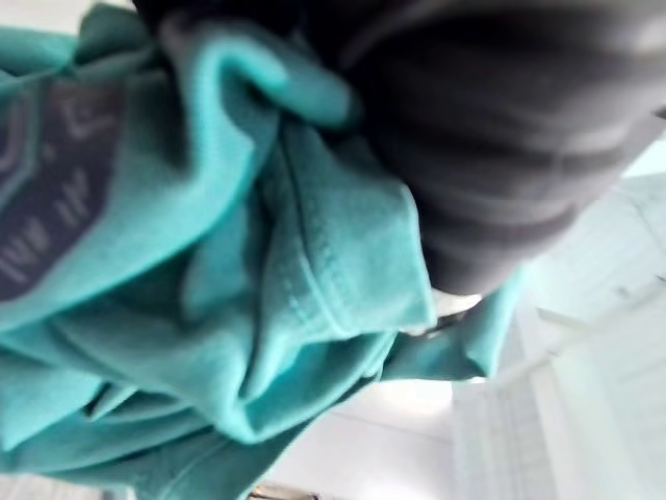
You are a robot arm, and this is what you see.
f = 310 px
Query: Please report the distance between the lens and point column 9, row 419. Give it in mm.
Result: About 73mm from the camera.
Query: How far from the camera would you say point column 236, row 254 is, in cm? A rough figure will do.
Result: Somewhere near 6cm.
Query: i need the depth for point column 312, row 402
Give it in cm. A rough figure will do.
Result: Point column 312, row 402 sits about 9cm away.
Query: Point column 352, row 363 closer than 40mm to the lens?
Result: no
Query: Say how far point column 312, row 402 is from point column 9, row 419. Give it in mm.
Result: Roughly 71mm.
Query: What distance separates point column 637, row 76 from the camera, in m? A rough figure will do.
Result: It's about 0.05m away.
